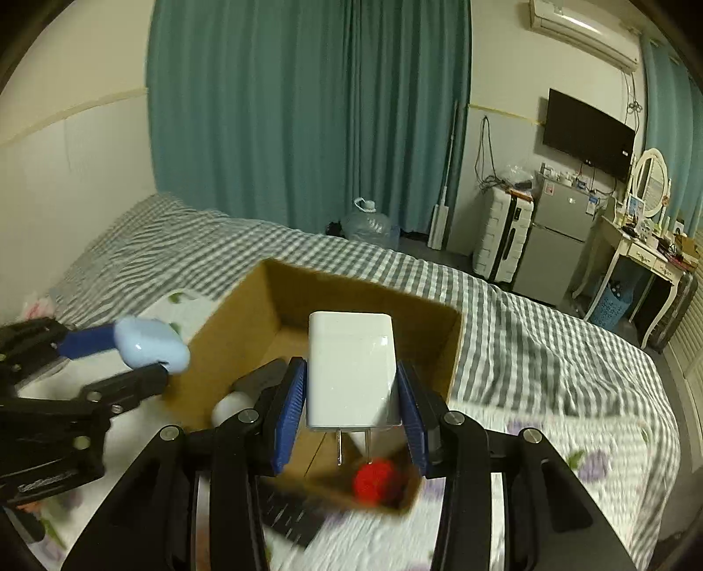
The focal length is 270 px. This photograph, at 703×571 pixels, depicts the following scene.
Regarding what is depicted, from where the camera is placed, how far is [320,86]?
143.2 centimetres

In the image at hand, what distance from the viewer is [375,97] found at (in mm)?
1706

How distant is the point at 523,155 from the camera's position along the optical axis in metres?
1.414

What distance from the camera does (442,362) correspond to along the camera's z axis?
25.0cm

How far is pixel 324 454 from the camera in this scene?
9.59 inches

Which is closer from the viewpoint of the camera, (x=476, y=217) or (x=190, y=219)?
(x=190, y=219)

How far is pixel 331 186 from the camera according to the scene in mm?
2011

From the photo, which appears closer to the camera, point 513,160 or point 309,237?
point 309,237

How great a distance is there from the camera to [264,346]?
0.330 meters

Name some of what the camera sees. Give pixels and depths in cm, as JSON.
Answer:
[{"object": "box", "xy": [360, 294], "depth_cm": 27.4}, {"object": "white plug adapter", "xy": [352, 369], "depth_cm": 11.0}, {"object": "fridge", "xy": [554, 246], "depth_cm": 131.5}]

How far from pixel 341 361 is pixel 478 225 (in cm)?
208.1

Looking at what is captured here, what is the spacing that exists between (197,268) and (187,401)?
0.985ft

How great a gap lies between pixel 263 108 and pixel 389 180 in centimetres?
121.0

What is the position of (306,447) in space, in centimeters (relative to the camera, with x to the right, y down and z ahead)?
(-4.7, 15.9, 24.9)

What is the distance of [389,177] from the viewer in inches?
80.35

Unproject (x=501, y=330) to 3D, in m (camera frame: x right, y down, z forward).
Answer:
(0.222, 0.052, 0.356)

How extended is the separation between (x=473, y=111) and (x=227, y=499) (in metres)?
2.128

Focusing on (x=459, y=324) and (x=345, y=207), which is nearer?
(x=459, y=324)
